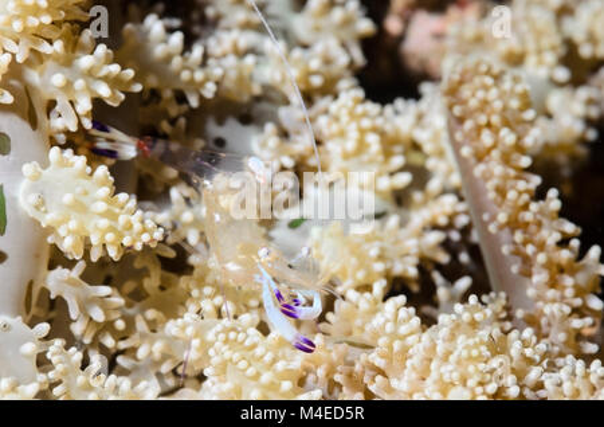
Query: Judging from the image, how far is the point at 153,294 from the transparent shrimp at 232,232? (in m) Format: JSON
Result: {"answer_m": 0.008}
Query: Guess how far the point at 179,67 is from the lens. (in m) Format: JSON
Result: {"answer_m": 0.083}
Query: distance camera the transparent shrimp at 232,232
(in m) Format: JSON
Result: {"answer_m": 0.082}
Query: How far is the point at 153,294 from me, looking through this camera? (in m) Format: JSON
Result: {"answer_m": 0.080}
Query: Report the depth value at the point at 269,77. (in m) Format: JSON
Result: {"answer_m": 0.090}
